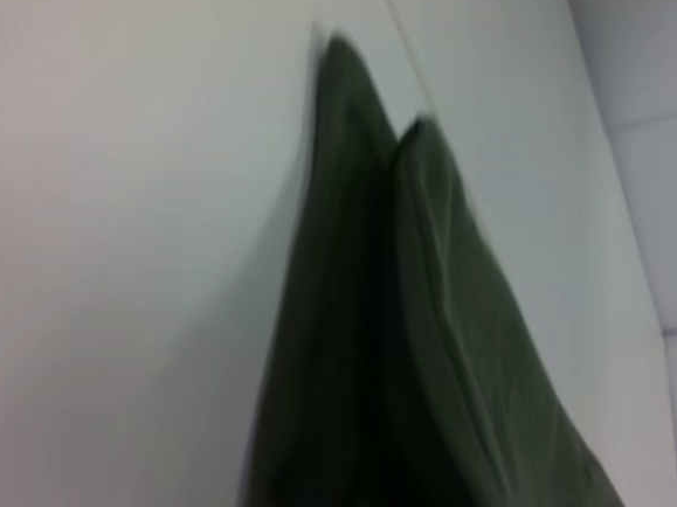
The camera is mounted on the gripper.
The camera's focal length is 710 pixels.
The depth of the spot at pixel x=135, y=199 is 153 millimetres.
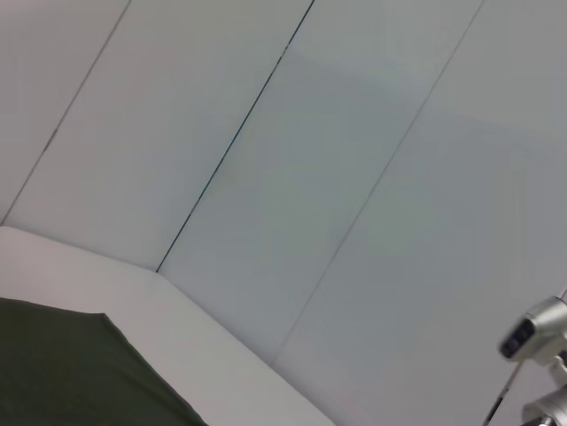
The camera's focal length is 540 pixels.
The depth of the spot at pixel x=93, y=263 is 1044 millimetres.
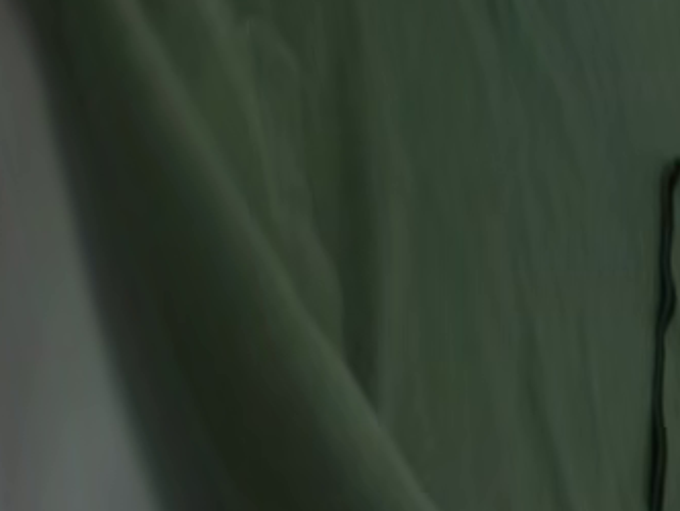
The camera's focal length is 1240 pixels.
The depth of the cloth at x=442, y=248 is 362 millimetres.
